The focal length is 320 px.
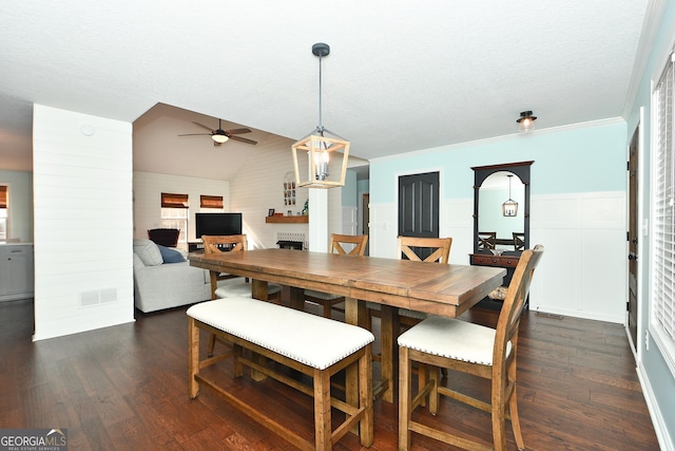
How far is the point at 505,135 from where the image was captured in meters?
4.33

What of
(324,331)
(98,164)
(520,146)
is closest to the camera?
(324,331)

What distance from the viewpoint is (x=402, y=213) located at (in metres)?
5.51

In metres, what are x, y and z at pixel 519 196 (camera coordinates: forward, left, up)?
(4.32, -2.42, 0.38)

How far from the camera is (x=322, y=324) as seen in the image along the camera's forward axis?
1.70m

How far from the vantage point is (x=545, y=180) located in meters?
4.11

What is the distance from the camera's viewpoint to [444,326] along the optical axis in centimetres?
170

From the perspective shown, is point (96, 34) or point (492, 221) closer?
point (96, 34)

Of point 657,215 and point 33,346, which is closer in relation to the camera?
point 657,215

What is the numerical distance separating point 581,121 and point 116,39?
4553 millimetres

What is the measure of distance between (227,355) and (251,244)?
22.1 ft

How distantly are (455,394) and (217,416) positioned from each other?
1345 mm

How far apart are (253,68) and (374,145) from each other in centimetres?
268

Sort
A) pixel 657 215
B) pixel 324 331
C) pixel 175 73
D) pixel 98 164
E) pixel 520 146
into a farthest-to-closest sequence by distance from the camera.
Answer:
pixel 520 146 → pixel 98 164 → pixel 175 73 → pixel 657 215 → pixel 324 331

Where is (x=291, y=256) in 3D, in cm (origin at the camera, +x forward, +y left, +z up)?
(282, 40, -27)

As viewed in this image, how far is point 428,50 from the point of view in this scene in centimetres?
223

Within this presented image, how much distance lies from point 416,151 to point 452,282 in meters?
3.96

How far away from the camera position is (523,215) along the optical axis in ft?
14.0

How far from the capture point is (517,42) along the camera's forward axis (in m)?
2.13

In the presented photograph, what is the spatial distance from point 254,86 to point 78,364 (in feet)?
8.76

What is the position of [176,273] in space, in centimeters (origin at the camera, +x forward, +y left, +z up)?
(412, 204, -60)

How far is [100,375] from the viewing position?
238 centimetres

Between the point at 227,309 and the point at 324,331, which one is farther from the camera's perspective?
the point at 227,309
